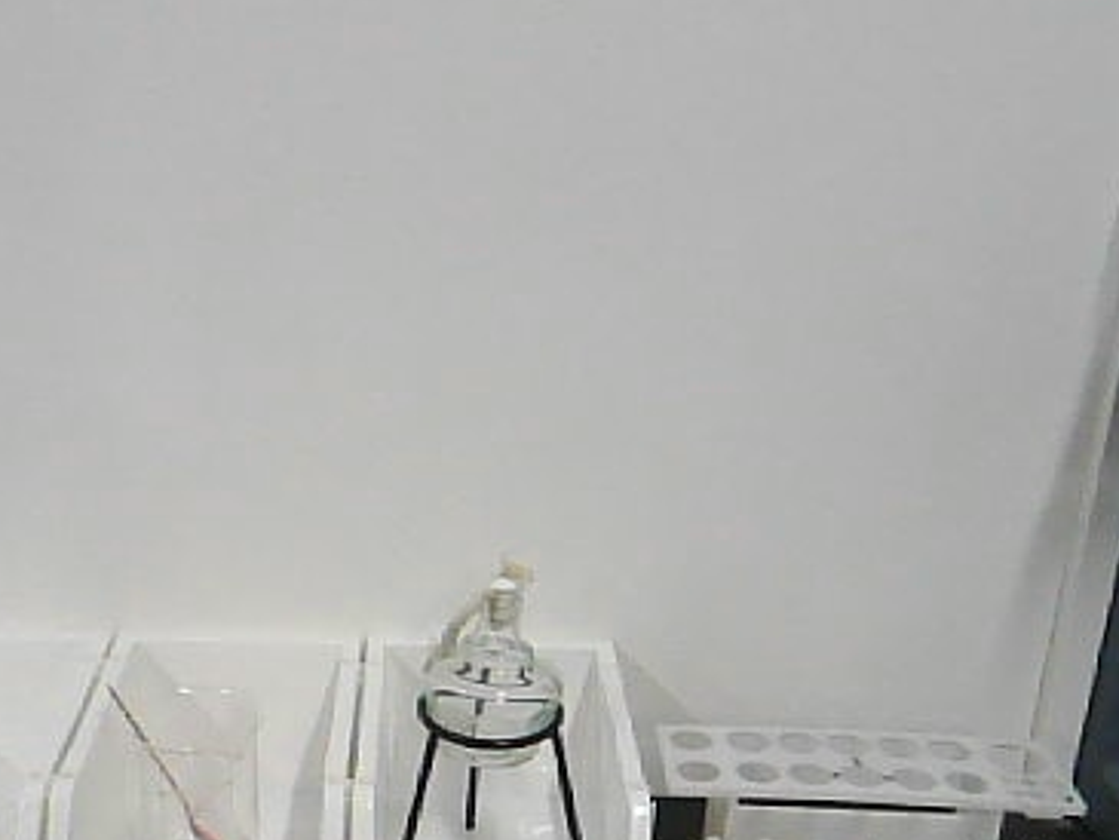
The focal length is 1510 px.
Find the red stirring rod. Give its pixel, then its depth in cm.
(210, 838), 92.2 cm
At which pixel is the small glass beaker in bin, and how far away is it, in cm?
(203, 746), 96.4 cm
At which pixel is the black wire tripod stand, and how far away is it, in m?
(553, 737), 0.959 m
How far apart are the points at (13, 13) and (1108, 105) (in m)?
0.59
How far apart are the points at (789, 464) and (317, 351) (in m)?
0.28
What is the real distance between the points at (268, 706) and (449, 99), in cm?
38.0
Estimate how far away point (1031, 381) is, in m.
0.88
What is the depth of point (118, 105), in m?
0.82
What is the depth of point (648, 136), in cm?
82.2
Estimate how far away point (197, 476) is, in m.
0.91
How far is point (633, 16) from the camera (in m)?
0.80
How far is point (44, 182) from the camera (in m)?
0.84
